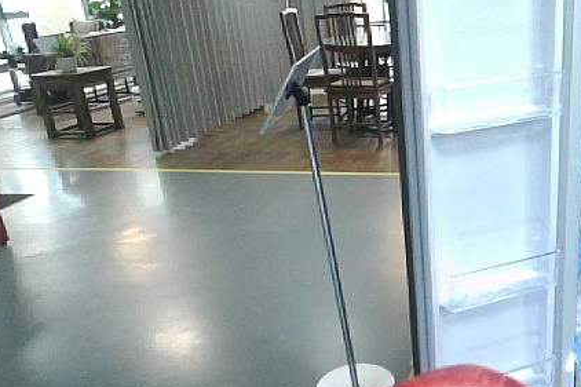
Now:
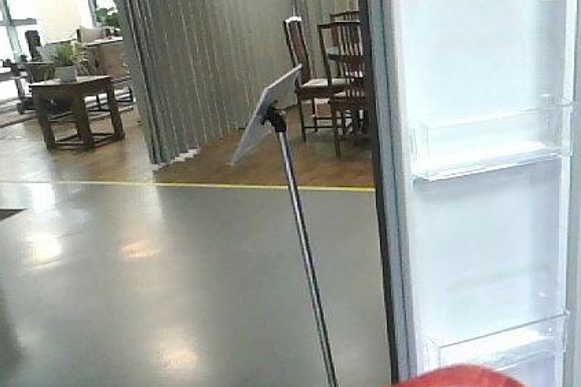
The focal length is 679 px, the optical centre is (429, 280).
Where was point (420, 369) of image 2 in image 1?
[435, 299]
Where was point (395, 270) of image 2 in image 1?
[414, 213]
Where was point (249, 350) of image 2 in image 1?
[263, 316]
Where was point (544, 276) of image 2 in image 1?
[538, 221]
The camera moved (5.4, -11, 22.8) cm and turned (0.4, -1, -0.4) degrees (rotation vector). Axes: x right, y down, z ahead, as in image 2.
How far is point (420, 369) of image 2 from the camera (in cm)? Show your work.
Match in image 1: (435, 299)
Lens distortion: small
Corrected for the turn = (435, 299) rotated by (-0.4, 1, 0.4) degrees = (447, 304)
Shift in y = 304 - 369 = -65 px
Pixels from centre = 304 - 280 = 24 px
Depth = (focal length * move down - pixels from centre * move ahead) / shift = (679 * (-11) - 24 * 22.8) / (-65) = (-7469 - 547.2) / (-65) = -8016.2 / (-65) = 123.3 cm
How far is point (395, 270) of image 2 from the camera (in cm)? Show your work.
Match in image 1: (414, 213)
Lens distortion: small
Corrected for the turn = (414, 213) rotated by (-0.4, 1, 0.4) degrees = (426, 218)
Shift in y = 218 - 270 = -52 px
Pixels from centre = 218 - 280 = -62 px
Depth = (focal length * move down - pixels from centre * move ahead) / shift = (679 * (-11) - (-62) * 22.8) / (-52) = (-7469 - (-1413.6)) / (-52) = -6055.4 / (-52) = 116.4 cm
